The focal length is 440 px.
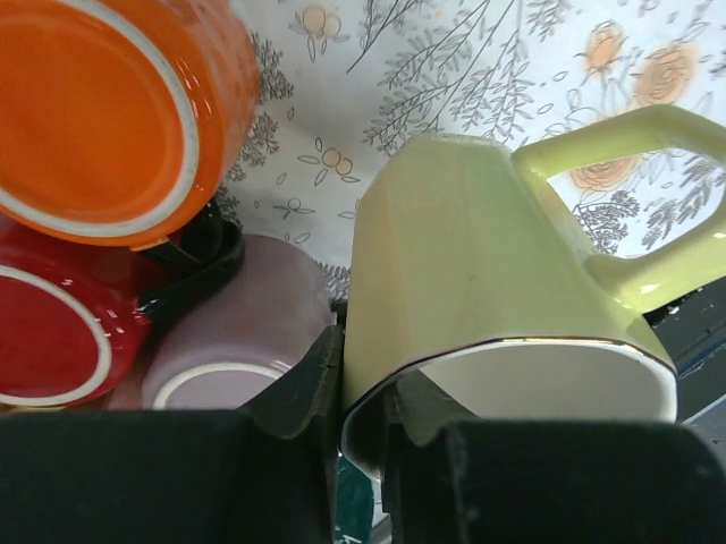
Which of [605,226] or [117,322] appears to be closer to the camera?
[117,322]

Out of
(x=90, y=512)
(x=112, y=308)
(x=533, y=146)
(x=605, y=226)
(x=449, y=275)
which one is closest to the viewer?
(x=90, y=512)

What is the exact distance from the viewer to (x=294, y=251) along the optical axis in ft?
0.805

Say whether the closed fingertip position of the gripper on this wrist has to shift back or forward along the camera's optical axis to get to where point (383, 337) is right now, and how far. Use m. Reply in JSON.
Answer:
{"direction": "back", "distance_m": 0.048}

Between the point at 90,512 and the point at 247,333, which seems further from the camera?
the point at 247,333

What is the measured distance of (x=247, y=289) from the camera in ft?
0.671

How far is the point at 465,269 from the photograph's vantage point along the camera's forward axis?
102 millimetres

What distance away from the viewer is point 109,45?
11.2 cm

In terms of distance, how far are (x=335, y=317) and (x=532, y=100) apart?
6.11 inches

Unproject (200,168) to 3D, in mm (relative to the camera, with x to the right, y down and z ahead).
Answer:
(-50, -33, 133)

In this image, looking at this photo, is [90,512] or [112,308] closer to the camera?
[90,512]

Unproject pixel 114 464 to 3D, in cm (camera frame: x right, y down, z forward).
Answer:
(-1.8, 1.4, 3.1)

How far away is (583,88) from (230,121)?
6.80 inches

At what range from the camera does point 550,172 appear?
137 millimetres

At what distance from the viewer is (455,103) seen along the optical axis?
0.213 metres

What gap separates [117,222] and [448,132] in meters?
0.155

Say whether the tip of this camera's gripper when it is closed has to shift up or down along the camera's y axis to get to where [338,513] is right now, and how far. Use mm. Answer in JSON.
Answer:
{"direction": "down", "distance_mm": 99}

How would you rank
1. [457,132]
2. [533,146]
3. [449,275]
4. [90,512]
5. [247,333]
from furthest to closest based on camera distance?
[457,132]
[247,333]
[533,146]
[449,275]
[90,512]

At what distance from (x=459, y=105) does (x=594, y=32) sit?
0.068m

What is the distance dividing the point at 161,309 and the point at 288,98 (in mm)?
110

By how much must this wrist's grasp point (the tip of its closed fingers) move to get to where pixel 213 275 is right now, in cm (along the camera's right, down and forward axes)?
(-6.5, -1.9, 4.6)

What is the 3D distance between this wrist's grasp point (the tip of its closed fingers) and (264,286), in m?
0.078

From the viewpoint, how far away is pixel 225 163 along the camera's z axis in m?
0.141

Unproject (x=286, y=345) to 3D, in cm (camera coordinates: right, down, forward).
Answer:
(-3.3, 2.9, 18.7)

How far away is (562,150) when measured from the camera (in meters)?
0.130

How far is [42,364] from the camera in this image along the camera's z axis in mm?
168

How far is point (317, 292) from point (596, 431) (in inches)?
8.31
